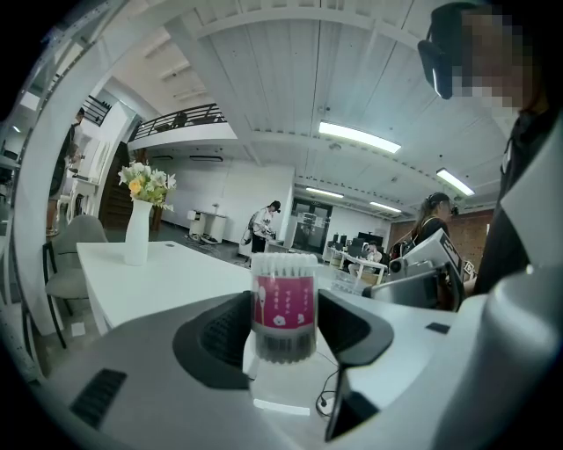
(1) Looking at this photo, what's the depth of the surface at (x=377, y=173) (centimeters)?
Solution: 271.3 cm.
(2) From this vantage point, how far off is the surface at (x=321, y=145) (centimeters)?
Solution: 224.9 cm.
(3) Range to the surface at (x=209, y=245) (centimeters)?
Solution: 282.2 cm.
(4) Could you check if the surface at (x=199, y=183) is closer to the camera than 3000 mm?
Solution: No.
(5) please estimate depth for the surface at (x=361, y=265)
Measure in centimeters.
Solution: 236.7 cm.
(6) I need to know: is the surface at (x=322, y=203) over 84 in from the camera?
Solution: Yes.
